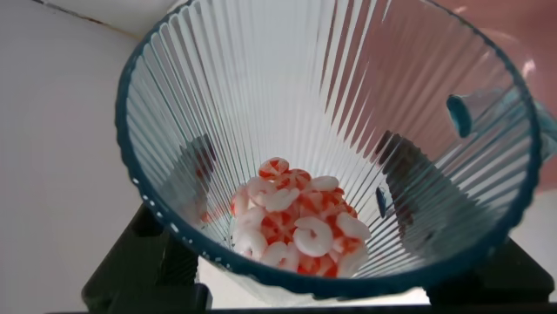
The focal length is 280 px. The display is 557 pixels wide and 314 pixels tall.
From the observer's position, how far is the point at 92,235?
0.307 m

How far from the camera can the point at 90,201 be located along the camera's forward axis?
31.8 centimetres

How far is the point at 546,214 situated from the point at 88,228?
405 mm

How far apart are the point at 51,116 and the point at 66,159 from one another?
5.3 cm

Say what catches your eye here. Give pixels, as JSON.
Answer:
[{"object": "cup", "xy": [260, 104]}]

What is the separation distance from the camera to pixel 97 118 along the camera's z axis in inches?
14.17

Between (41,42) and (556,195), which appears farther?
(41,42)

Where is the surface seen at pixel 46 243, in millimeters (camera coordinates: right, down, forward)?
(-223, 86, 274)

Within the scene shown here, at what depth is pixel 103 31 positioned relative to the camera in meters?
0.414

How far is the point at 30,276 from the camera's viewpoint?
0.257 metres

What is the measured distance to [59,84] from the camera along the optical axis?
1.110 ft

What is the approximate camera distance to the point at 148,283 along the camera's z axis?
0.064m

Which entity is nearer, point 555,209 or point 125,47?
point 555,209

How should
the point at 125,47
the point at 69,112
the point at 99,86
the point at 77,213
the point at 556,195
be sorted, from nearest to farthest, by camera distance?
the point at 556,195 → the point at 77,213 → the point at 69,112 → the point at 99,86 → the point at 125,47

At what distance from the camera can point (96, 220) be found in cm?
31.5

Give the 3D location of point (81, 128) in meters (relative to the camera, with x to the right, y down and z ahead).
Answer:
(-0.233, -0.033, 0.339)

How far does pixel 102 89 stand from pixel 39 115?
87mm

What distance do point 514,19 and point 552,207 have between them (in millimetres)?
124
